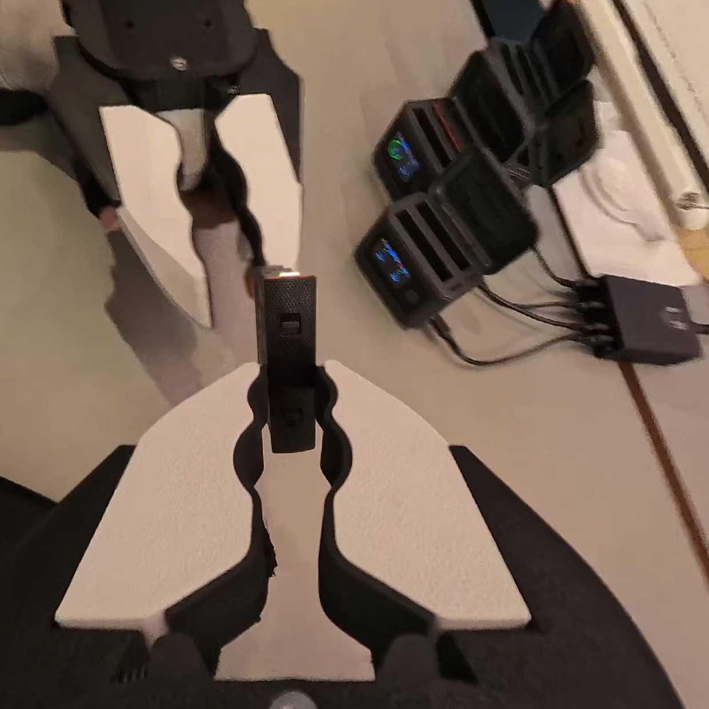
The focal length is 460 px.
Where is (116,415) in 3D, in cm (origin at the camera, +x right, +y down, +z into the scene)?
(-13.3, 3.5, 23.9)

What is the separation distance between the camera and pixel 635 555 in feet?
1.210

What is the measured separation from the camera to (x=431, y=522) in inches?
3.06

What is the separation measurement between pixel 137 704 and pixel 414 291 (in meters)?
0.296

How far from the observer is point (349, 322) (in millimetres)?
332

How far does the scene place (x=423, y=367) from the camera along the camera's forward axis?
0.346m

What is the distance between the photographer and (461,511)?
0.264 feet

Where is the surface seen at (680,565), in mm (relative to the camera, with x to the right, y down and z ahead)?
(253, 170, 385)

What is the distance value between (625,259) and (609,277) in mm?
78

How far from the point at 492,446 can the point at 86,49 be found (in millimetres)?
322

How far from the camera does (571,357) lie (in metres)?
0.417

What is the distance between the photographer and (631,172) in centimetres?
53.4

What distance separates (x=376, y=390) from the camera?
4.46 inches

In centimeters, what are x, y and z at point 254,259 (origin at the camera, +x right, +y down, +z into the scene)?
(-4.3, -3.9, 19.5)

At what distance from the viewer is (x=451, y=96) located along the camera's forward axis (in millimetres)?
385
